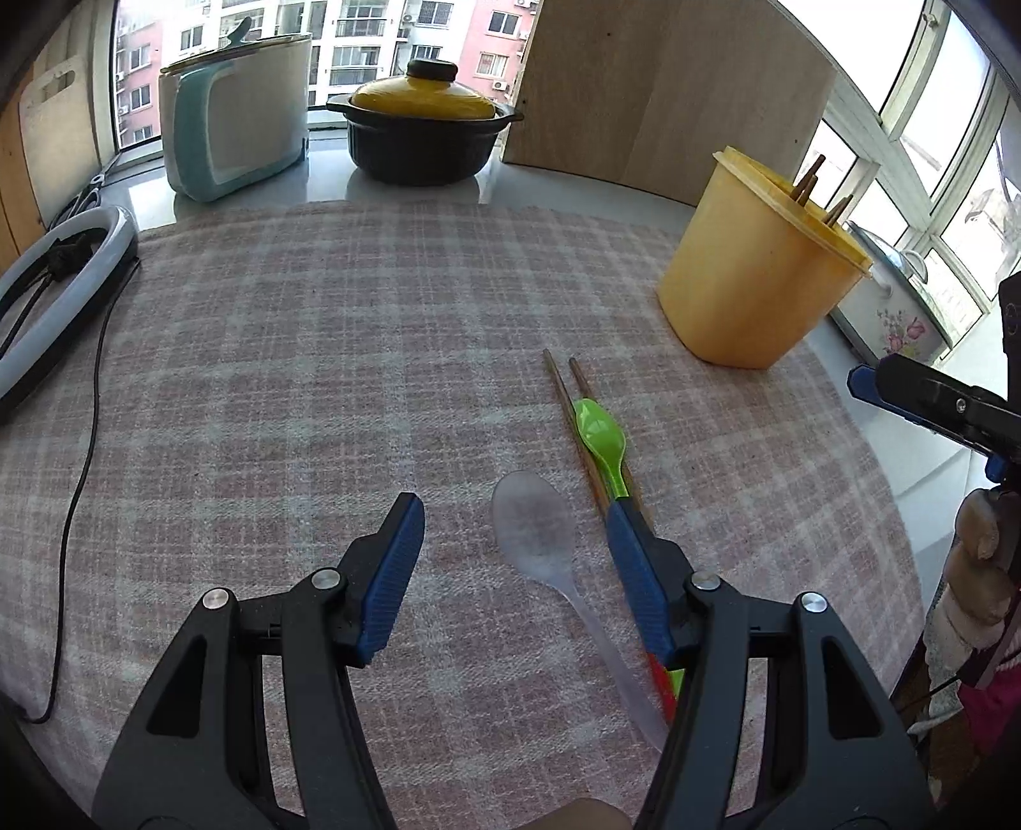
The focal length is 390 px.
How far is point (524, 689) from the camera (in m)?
0.127
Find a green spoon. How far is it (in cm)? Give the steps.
Position in the image: (598, 437)
Endpoints: (583, 398), (629, 489)
Size in pixels = sqrt((629 - 583)^2 + (489 - 398)^2) = 102 px
Actual size: about 5.5 cm
Depth = focal length * actual size / size in pixels = 390 * 5.5 / 102 = 21.0 cm
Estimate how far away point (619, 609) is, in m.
0.156
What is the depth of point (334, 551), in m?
0.141
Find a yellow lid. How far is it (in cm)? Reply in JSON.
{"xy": [424, 99], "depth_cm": 26.4}
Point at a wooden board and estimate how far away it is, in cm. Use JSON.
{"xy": [670, 97], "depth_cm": 37.7}
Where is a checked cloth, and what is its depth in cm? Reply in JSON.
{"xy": [318, 357], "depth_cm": 19.1}
